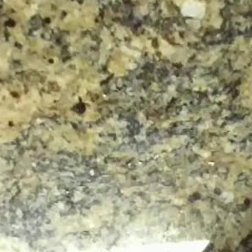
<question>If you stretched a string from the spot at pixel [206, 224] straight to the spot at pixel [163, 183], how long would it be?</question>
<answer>~0.041 m</answer>
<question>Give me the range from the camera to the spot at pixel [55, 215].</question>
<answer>~0.459 m</answer>
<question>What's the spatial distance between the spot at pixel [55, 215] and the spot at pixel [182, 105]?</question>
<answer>~0.124 m</answer>
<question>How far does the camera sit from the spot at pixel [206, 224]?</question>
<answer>~0.425 m</answer>
